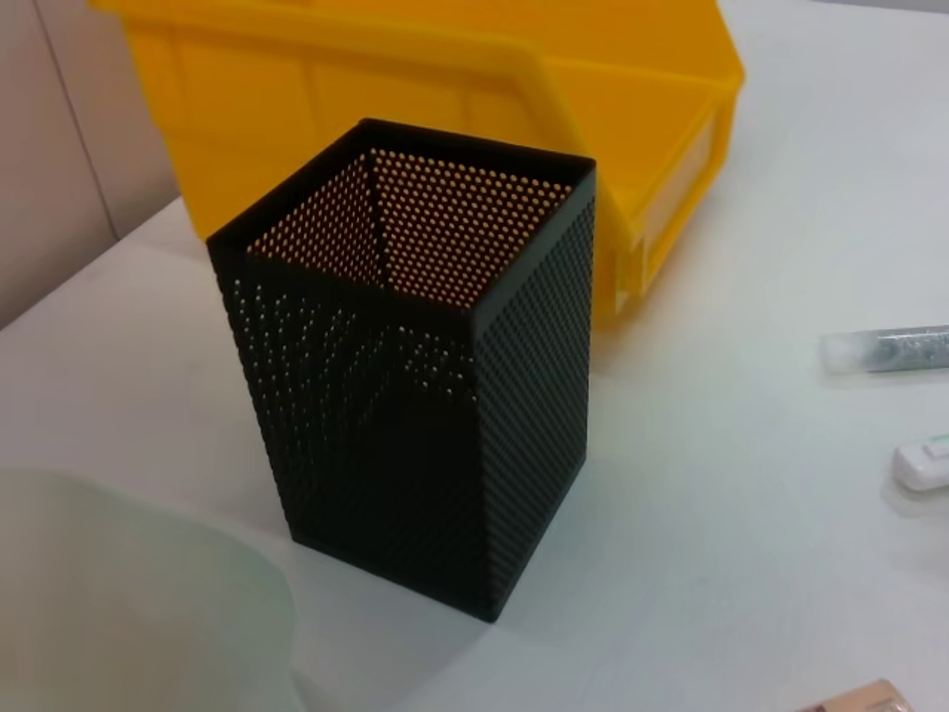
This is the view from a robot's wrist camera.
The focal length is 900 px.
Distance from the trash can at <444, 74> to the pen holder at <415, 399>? 12.5 cm
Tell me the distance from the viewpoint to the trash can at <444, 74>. 28.5 cm
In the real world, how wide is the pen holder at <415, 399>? 10.0 cm
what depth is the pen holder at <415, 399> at 20.8 cm
